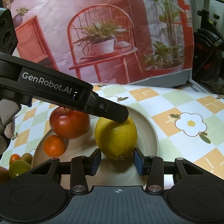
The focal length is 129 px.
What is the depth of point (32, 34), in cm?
51.1
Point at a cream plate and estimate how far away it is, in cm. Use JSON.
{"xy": [153, 131], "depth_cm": 16.6}
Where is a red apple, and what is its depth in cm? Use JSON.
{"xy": [69, 123], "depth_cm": 18.4}
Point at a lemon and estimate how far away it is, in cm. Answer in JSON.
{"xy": [116, 138], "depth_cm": 12.9}
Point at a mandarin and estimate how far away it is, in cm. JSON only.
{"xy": [54, 145], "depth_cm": 18.4}
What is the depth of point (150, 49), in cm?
78.4
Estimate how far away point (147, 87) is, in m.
0.31
